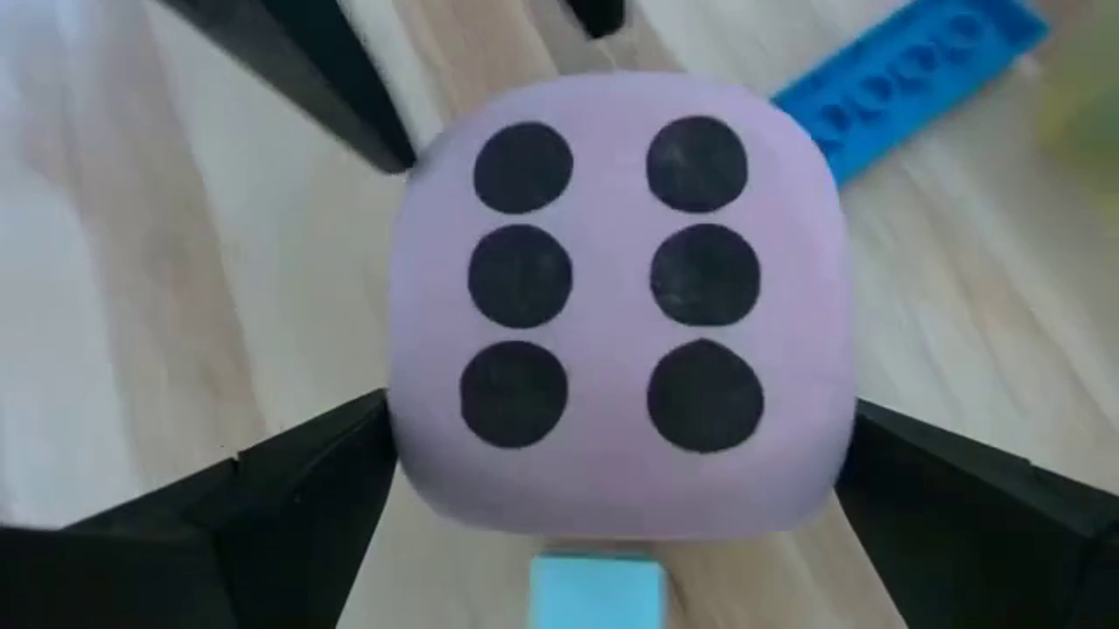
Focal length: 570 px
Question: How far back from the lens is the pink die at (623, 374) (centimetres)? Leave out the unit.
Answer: 8.6

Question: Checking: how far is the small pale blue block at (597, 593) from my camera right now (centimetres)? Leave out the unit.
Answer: 13.9

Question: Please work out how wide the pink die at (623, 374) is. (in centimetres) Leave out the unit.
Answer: 7.2

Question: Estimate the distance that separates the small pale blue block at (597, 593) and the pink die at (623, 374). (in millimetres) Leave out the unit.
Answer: 79

